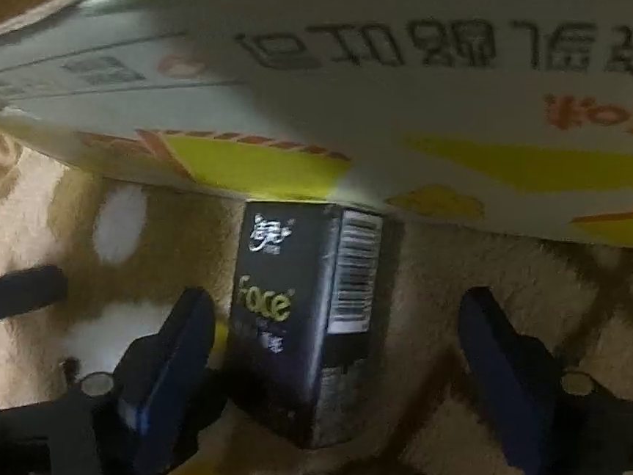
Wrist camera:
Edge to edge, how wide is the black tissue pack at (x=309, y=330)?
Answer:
4.7 cm wide.
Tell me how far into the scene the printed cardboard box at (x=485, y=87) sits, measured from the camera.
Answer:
About 4.8 cm from the camera.
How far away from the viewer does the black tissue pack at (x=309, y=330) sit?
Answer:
Maybe 10.9 cm.
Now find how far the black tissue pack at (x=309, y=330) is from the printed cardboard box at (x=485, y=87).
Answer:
It's about 8.1 cm.
